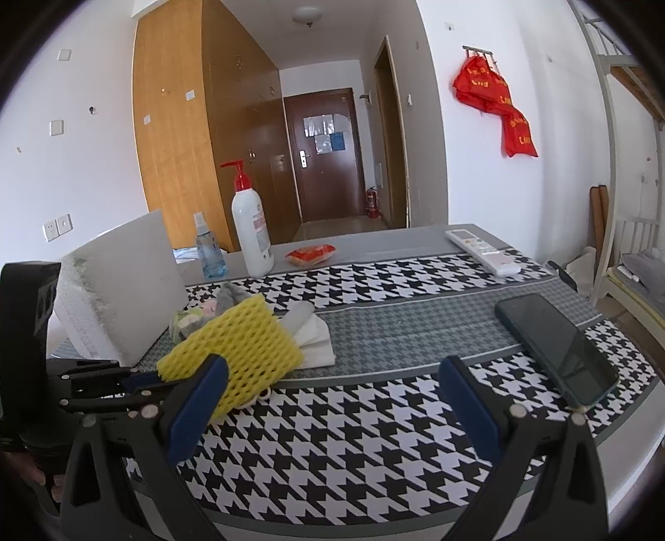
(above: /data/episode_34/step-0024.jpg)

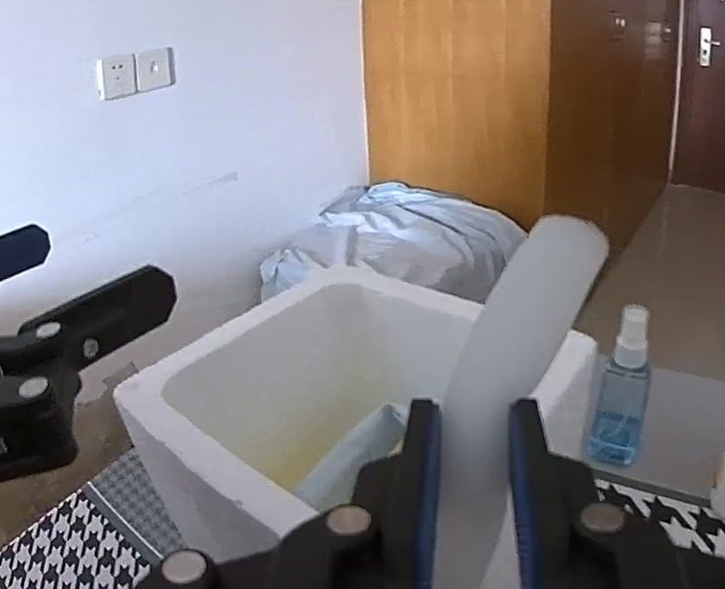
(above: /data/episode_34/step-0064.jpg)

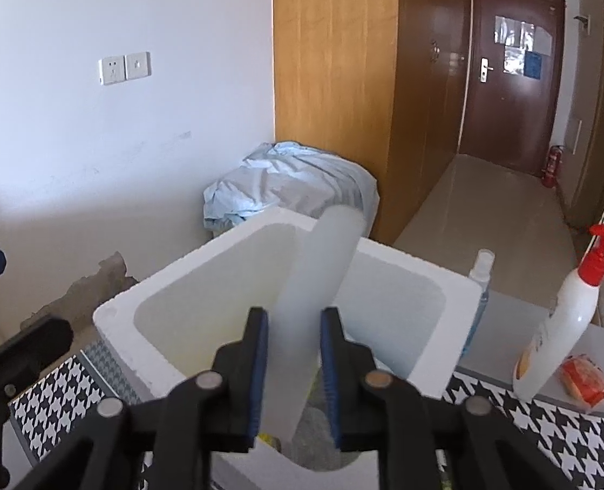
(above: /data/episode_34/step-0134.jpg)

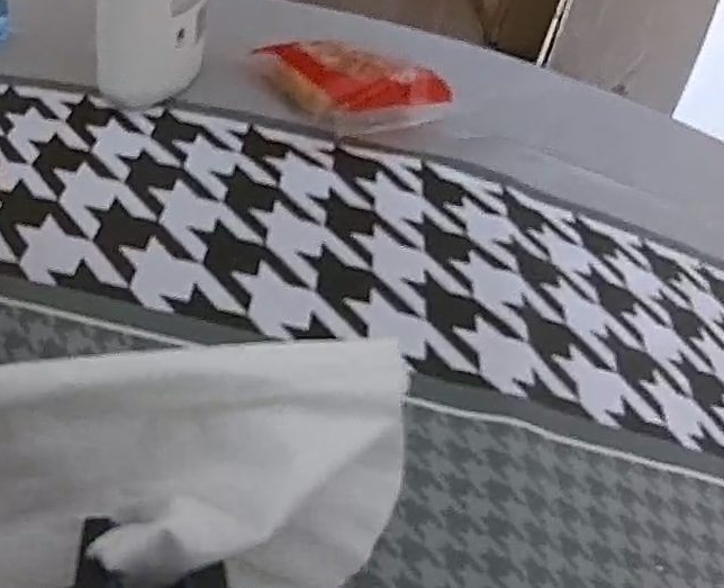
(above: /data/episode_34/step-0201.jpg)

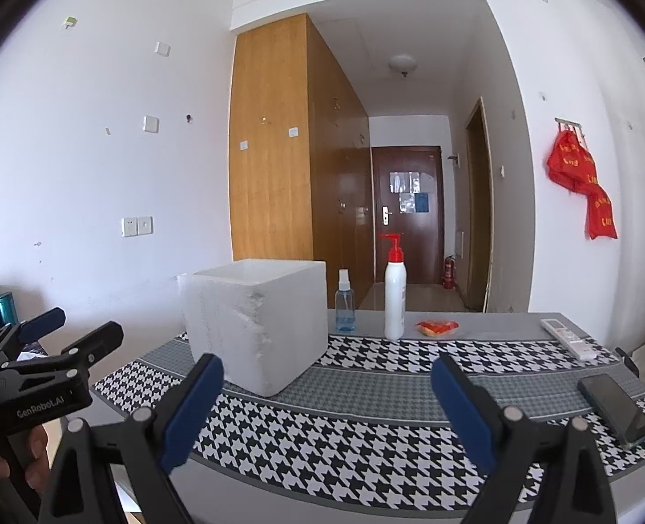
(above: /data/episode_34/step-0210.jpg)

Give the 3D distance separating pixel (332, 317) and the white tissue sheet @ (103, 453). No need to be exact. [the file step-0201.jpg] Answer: 10 centimetres
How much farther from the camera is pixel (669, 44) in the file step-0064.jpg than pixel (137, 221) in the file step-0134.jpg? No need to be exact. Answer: 152 centimetres
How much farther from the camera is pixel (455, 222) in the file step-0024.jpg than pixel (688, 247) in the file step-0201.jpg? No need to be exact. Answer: 95 centimetres
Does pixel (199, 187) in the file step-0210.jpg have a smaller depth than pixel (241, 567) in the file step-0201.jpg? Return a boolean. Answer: false
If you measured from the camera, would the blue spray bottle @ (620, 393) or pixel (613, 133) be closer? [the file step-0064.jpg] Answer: the blue spray bottle @ (620, 393)
